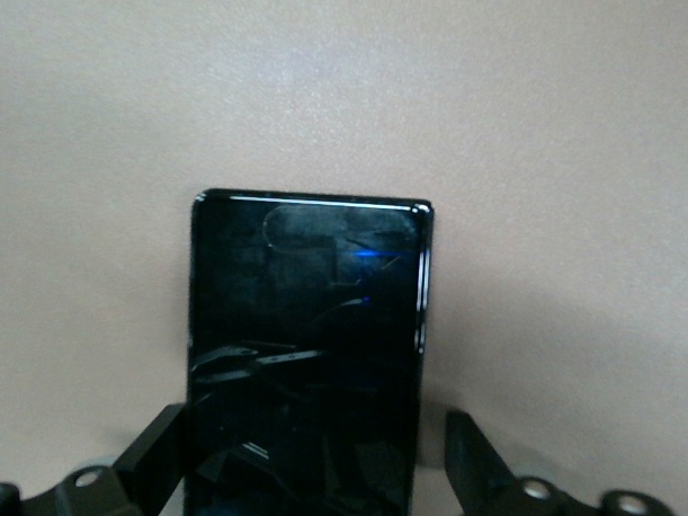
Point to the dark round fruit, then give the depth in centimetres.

This photo doesn't show any dark round fruit.

Say how far the point at (536, 143) is from the point at (507, 435).

Roughly 9.2 cm

How long would a straight line from the point at (8, 412) to the black slab @ (307, 358) be?

Roughly 10.8 cm

